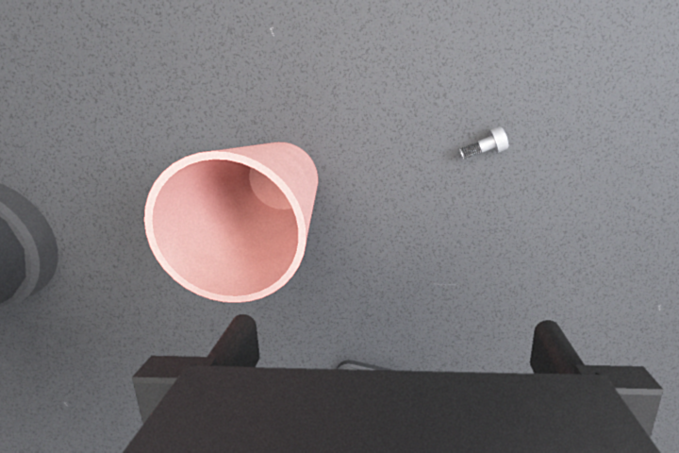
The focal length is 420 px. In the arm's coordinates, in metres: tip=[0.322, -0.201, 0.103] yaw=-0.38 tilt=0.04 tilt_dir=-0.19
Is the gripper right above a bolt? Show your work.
Bolt: at (487, 143)
Spot straight below the gripper: (387, 223)
Gap right in the picture ≈ 0.061 m
Gap up in the picture ≈ 0.057 m
Picture right, in the arm's axes = (cos(yaw), sin(yaw)) = (cos(-0.38), sin(-0.38)) = (0.929, -0.371)
Picture up, in the arm's axes = (-sin(yaw), cos(yaw)) = (0.371, 0.929)
Move = gap right × picture right + gap up × picture up = 0.061 × (0.929, -0.371) + 0.057 × (0.371, 0.929) = (0.078, 0.030) m
Target = tip + move = (0.322, -0.201) + (0.078, 0.030) = (0.400, -0.171) m
Length of the move = √(0.078² + 0.030²) = 0.084 m
Lined up (within 0.02 m)? 0.084 ≥ 0.02, so no
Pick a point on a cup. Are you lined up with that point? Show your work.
Cup: at (233, 219)
Spot straight below the gripper: (387, 223)
Gap right in the picture ≈ -0.090 m
Gap up in the picture ≈ 0.018 m
Picture right, in the arm's axes = (cos(yaw), sin(yaw)) = (cos(-0.38), sin(-0.38)) = (0.929, -0.371)
Picture up, in the arm's axes = (-sin(yaw), cos(yaw)) = (0.371, 0.929)
Move = gap right × picture right + gap up × picture up = -0.090 × (0.929, -0.371) + 0.018 × (0.371, 0.929) = (-0.077, 0.050) m
Target = tip + move = (0.322, -0.201) + (-0.077, 0.050) = (0.245, -0.151) m
Length of the move = √((-0.077)² + 0.050²) = 0.092 m
Lined up (within 0.02 m)? 0.092 ≥ 0.02, so no
